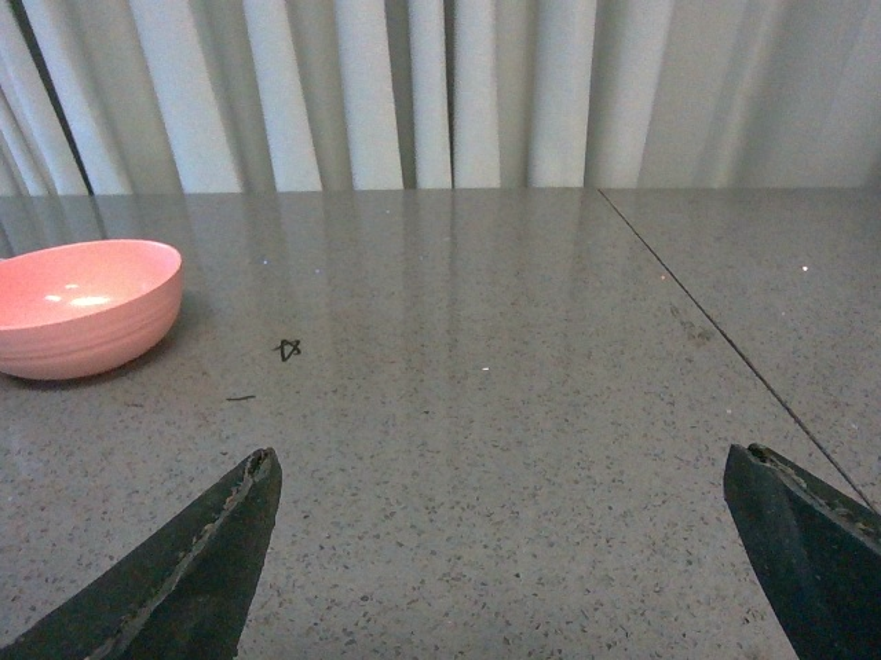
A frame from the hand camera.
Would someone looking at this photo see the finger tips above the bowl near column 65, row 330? no
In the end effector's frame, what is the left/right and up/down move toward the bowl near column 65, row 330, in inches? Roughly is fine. left by 8, down by 3
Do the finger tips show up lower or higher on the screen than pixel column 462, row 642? higher
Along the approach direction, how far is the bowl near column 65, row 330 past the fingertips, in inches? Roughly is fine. 7
